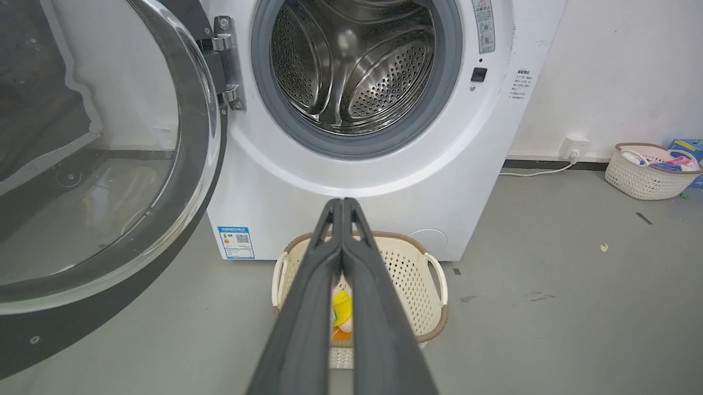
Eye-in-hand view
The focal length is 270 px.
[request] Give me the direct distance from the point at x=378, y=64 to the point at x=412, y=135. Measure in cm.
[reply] 35.6
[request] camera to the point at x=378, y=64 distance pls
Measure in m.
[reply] 0.754
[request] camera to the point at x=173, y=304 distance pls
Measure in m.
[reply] 0.600
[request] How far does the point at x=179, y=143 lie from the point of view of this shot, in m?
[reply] 0.337
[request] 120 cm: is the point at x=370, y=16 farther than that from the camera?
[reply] no
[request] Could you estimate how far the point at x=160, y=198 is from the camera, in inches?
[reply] 13.6
